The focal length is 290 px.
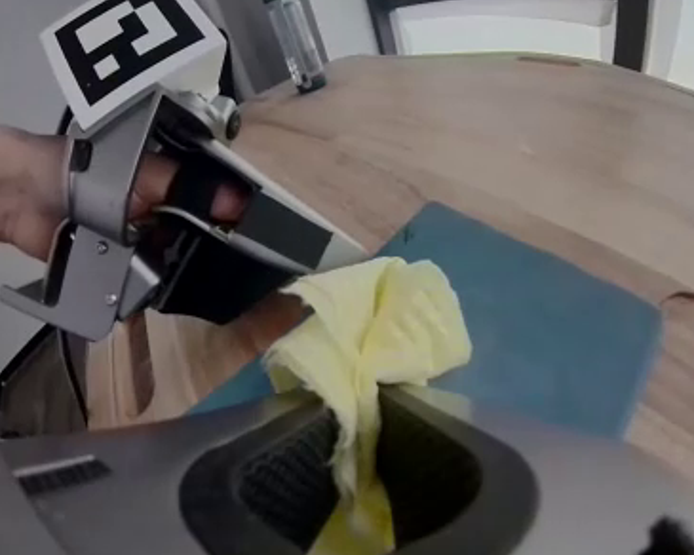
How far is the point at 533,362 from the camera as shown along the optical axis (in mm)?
106

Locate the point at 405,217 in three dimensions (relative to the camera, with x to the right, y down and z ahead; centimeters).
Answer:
(4.3, -4.3, 20.2)

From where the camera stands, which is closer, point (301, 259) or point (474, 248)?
point (301, 259)

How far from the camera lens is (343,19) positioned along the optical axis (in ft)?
2.747

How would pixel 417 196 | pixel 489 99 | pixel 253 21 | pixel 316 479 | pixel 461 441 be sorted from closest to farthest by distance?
pixel 461 441 → pixel 316 479 → pixel 417 196 → pixel 489 99 → pixel 253 21

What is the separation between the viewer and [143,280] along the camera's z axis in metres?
0.114

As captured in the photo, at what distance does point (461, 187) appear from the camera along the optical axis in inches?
8.01

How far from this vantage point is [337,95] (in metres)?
0.465

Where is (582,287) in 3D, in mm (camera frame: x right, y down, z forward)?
(113, 8, 114)

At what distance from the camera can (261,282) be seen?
0.167 meters

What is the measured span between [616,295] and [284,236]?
6.24 inches

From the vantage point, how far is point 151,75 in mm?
77

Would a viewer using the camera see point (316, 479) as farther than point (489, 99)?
No

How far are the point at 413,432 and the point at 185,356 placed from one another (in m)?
0.164

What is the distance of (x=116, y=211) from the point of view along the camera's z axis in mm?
84

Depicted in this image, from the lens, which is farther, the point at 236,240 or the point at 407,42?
the point at 407,42

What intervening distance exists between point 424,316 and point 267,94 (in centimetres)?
81.4

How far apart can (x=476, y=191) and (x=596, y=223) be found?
87mm

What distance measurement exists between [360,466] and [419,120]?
33.3 centimetres

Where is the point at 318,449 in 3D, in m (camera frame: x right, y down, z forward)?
(-0.009, 0.055, 0.086)

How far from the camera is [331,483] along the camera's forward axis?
9.7cm

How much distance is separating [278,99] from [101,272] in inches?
25.29

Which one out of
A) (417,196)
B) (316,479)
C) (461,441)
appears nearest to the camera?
(461,441)
